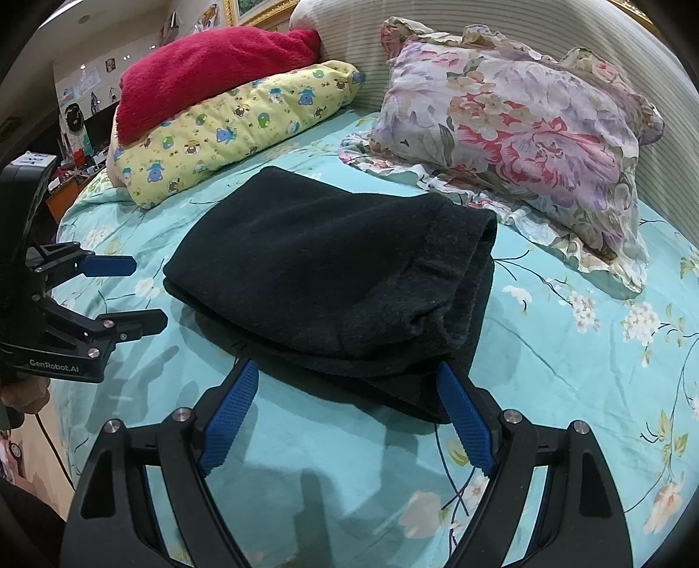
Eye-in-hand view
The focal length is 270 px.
Input: farther from camera: point (x=506, y=458) or point (x=323, y=420)?
Output: point (x=323, y=420)
Input: If I'm looking through this camera, how far away is point (x=416, y=358), in centimeters? Roughly is fine.
Output: around 12 cm
Input: Camera-to-point (x=514, y=126) range, in centimeters? Roughly is fine.
Output: around 21 cm
